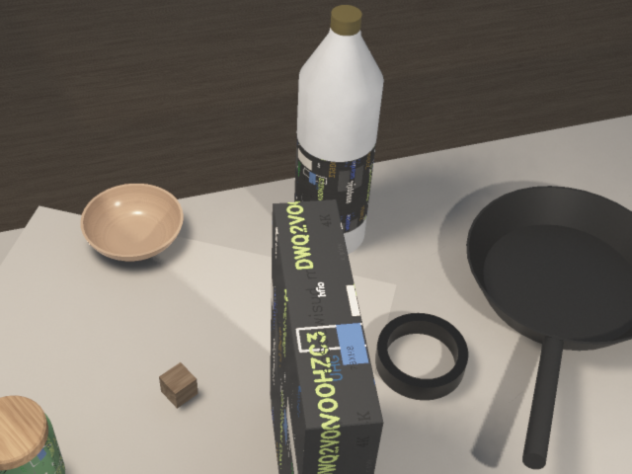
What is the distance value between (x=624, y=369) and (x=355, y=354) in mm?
476

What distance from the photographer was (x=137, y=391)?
3.142ft

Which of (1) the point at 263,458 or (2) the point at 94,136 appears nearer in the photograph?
(1) the point at 263,458

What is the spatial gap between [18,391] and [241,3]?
2.133 metres

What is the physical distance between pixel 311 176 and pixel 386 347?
20.3 centimetres

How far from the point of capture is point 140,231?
3.625 feet

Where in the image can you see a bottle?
(339, 123)

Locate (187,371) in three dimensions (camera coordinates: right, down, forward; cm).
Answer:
(-13.2, 13.9, 94.4)

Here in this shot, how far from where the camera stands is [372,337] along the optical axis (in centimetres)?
101.9

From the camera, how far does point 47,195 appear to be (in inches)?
89.80

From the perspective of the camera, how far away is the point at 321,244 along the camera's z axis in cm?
71.7

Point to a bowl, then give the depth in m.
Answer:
(131,221), 1.115 m

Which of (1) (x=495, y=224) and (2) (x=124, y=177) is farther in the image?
(2) (x=124, y=177)

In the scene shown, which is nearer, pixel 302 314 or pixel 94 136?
pixel 302 314

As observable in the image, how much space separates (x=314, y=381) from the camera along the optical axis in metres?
0.631

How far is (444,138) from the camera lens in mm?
2492

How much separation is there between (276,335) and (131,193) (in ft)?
1.279

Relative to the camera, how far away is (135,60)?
2664mm

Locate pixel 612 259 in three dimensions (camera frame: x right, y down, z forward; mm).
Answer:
(358, 27, 1109)
